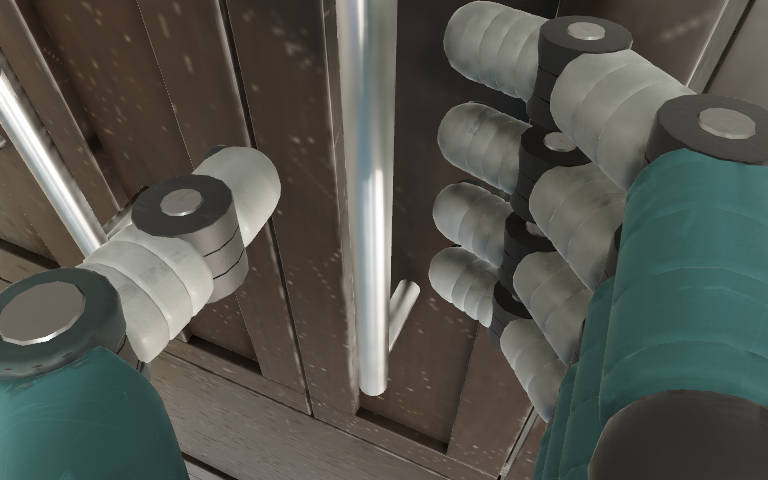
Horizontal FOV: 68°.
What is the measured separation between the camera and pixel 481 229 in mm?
138

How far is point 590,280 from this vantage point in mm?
102

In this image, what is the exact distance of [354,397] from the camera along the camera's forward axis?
1.183ft

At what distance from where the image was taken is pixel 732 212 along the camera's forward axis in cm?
6.3

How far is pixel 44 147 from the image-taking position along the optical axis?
0.680 ft

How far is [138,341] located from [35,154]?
0.140 meters

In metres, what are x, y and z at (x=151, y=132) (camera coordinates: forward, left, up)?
(0.256, 0.104, 0.048)

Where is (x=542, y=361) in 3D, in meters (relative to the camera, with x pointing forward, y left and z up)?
(0.134, -0.037, -0.028)

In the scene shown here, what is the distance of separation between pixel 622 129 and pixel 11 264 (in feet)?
1.625

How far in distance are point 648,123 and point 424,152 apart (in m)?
0.117

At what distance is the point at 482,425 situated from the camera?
311 mm

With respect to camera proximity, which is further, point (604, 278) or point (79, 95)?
point (79, 95)

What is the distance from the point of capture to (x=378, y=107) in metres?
0.124

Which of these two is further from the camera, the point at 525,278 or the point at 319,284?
the point at 319,284

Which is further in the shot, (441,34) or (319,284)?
(319,284)

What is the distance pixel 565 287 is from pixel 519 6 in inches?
2.95

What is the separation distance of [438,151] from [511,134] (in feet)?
0.240

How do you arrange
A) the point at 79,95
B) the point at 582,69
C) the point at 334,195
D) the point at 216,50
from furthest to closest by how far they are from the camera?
the point at 79,95 → the point at 334,195 → the point at 216,50 → the point at 582,69

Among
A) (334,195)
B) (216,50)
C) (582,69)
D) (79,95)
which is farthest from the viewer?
(79,95)

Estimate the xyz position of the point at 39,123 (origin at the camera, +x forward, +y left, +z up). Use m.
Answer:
(0.203, 0.122, 0.041)

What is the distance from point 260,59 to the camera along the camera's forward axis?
18.7 centimetres

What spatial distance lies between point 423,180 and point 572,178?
100 millimetres

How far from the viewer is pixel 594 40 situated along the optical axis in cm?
9.9
